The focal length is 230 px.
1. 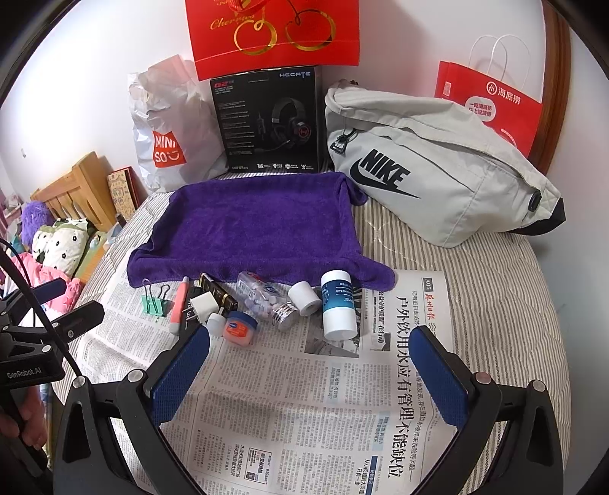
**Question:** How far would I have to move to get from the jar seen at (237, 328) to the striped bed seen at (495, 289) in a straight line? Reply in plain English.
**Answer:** It comes to 36.2 cm.

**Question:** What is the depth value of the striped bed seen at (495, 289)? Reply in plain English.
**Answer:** Somewhere near 26.9 cm.

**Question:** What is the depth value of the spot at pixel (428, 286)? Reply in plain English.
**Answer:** It's about 27.1 cm away.

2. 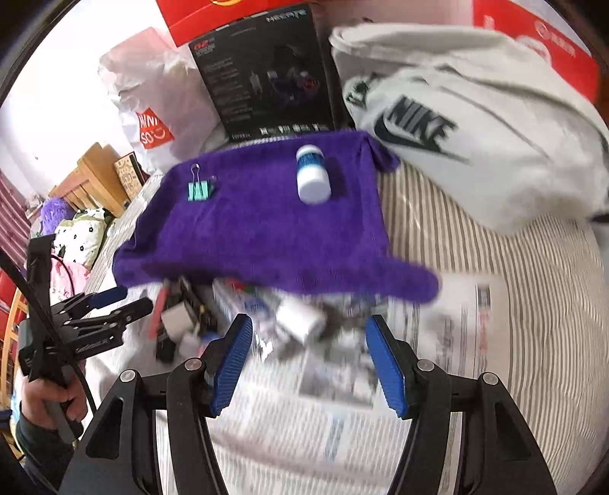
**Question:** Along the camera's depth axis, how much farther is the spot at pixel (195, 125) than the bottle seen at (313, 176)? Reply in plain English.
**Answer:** It's 9.8 cm farther away.

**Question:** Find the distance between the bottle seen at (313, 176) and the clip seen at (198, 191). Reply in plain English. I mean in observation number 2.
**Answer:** approx 18.6 cm

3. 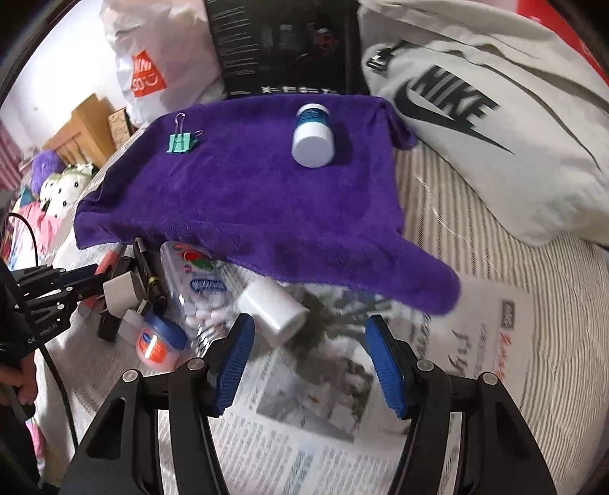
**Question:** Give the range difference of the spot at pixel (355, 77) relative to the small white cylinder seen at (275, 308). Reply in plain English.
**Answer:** Estimated 13.5 cm.

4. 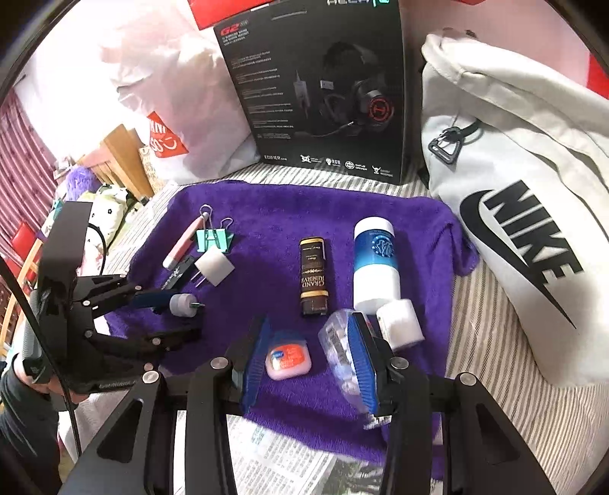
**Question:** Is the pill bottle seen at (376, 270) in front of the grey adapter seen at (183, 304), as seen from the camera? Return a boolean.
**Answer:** True

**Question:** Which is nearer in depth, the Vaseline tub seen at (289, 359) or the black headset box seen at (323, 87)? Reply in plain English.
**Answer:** Should be the Vaseline tub.

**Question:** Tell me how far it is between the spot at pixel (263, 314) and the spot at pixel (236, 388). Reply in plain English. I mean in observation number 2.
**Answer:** Roughly 7.4 cm in a straight line.

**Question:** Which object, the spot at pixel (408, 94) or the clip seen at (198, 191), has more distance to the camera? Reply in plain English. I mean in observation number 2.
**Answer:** Farther: the clip seen at (198, 191)

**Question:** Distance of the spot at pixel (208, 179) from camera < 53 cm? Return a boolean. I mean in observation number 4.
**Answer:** True

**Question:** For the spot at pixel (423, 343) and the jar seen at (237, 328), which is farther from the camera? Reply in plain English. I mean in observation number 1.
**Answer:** I'd go with the jar seen at (237, 328).

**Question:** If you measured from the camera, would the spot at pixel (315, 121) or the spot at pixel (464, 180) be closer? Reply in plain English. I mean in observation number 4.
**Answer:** It's the spot at pixel (464, 180).

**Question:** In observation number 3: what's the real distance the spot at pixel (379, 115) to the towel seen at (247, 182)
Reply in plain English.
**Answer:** It's about 14.7 cm.

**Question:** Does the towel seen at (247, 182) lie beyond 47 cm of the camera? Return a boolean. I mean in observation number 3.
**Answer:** False

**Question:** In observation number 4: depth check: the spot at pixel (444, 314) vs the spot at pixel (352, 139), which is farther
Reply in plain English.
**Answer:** That's the spot at pixel (352, 139).

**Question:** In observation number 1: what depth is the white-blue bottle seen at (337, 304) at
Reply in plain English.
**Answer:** That's 24.1 cm.

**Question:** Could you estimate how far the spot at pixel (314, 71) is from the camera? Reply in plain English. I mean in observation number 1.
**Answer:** I'd say 30.5 cm.

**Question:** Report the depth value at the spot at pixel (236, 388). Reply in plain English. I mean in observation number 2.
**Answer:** The spot at pixel (236, 388) sits about 17.4 cm away.

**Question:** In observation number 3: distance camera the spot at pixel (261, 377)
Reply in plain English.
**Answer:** 12.5 cm or so.

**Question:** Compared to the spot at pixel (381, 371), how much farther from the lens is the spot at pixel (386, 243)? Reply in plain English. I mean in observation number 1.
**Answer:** 11.9 cm.

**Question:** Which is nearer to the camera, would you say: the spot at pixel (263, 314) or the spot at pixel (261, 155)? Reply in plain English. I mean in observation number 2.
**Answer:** Looks like the spot at pixel (263, 314).

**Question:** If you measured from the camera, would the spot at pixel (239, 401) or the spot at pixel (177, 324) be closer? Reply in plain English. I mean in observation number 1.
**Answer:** The spot at pixel (239, 401) is in front.

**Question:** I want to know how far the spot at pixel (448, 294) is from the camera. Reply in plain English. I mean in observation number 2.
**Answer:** I'd estimate 17.4 cm.

